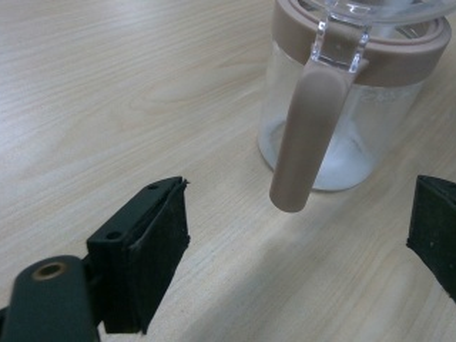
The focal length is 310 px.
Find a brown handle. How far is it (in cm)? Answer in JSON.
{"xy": [324, 84], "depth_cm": 10.1}
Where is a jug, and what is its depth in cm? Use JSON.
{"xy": [354, 63], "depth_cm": 10.4}
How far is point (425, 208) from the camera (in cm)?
8.9
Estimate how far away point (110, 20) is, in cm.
27.8
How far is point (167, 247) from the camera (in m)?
0.084
